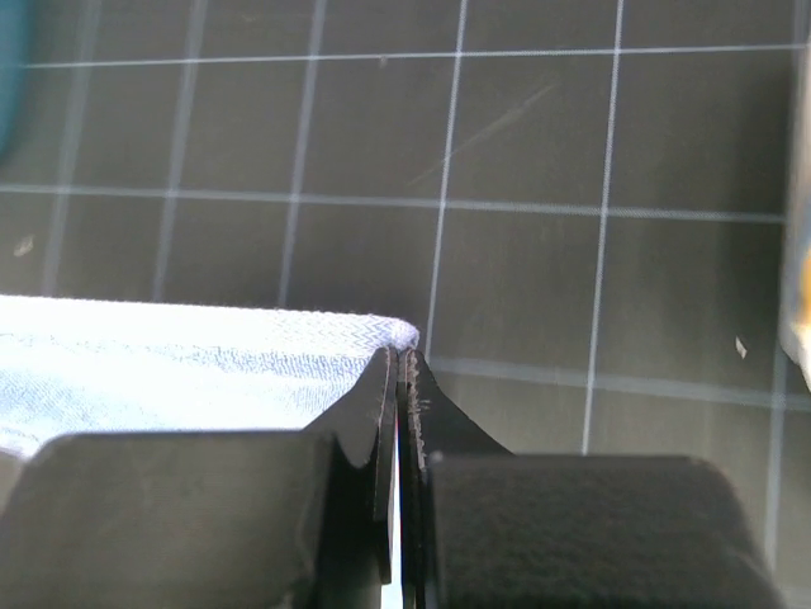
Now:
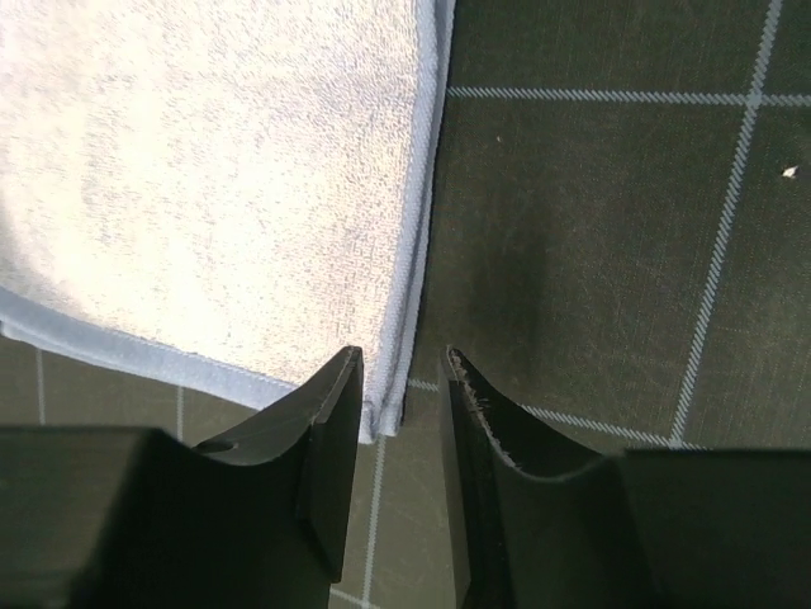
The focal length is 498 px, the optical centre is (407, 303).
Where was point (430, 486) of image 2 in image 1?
out of view
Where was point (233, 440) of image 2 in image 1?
on the gripper
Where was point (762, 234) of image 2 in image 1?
out of view
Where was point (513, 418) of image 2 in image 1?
on the gripper
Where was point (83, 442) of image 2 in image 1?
on the gripper
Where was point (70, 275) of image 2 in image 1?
out of view
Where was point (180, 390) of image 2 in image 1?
out of view
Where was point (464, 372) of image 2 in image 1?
on the gripper
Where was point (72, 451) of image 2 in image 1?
on the gripper
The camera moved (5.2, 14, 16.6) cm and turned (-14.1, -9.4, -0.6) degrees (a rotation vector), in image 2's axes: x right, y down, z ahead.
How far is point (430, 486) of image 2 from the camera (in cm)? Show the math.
Match in image 1: out of view, so can't triangulate
Depth: about 20.0 cm
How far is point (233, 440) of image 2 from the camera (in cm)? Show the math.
Match in image 1: it moves with the camera, so can't triangulate
Depth: about 7.6 cm
